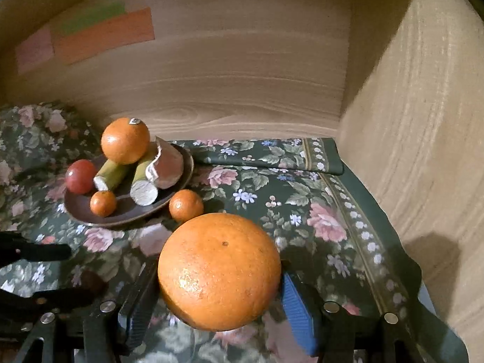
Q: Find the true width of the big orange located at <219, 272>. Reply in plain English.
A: My estimate is 58 millimetres.
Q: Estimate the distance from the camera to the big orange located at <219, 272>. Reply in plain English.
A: I'd say 87 millimetres.
